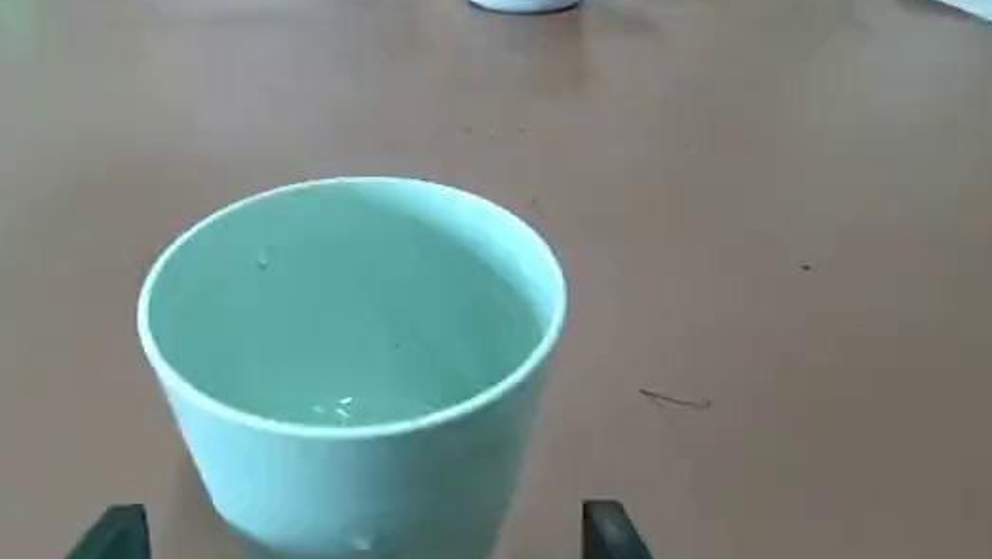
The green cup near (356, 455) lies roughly 2.2 in from the fingertips.
